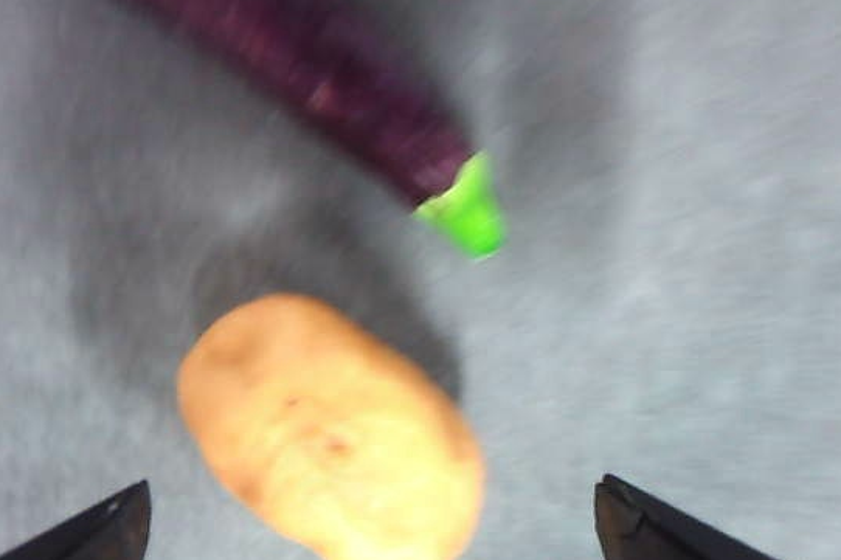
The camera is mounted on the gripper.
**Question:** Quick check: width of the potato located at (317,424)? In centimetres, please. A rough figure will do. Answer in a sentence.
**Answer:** The span of the potato located at (317,424) from edge to edge is 6 centimetres.

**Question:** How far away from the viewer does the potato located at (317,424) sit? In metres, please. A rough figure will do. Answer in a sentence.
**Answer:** The range from the camera to the potato located at (317,424) is 0.18 metres.

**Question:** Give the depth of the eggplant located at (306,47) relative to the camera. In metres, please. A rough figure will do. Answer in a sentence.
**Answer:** Along the camera's viewing axis, the eggplant located at (306,47) is 0.19 metres out.

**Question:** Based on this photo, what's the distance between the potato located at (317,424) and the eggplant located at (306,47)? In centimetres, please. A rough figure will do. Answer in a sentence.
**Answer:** The distance separating the potato located at (317,424) and the eggplant located at (306,47) is roughly 10 centimetres.

